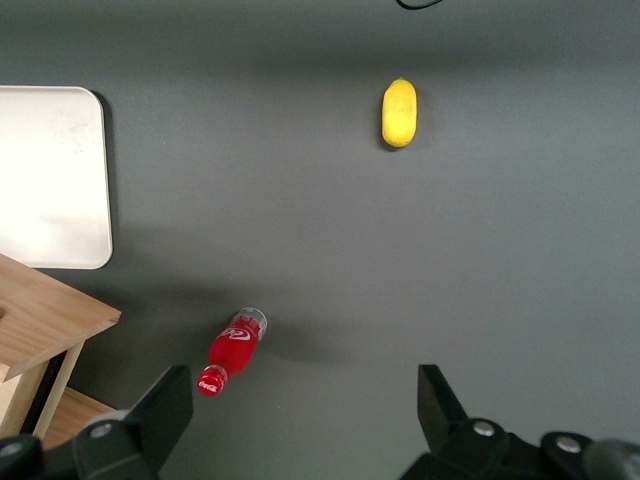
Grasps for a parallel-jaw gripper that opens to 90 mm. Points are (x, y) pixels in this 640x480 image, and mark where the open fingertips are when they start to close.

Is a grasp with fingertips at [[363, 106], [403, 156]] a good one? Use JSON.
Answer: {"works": false, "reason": "slips"}

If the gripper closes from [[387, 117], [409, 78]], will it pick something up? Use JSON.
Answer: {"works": false, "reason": "finger_hits_object"}

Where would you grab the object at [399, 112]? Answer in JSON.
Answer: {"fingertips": [[374, 115], [420, 114]]}

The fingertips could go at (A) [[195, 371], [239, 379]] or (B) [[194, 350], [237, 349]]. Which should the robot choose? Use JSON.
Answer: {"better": "A", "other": "misses"}

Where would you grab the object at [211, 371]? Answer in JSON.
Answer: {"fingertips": [[199, 361], [236, 382]]}

